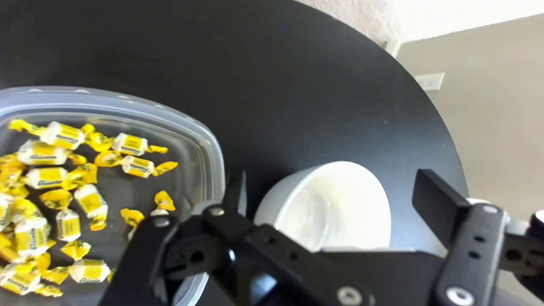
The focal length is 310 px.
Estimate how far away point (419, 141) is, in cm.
49.7
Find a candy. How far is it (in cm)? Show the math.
Pixel: (89, 270)
Edge pixels: (89, 259), (89, 282)
Size in the image = 282 − 259 = 23 px
Physical size ≈ 1.7 cm
Depth = focal length × physical size / size in the image = 310 × 1.7 / 23 = 22.9 cm
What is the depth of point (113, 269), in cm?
25.8
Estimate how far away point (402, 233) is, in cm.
48.7
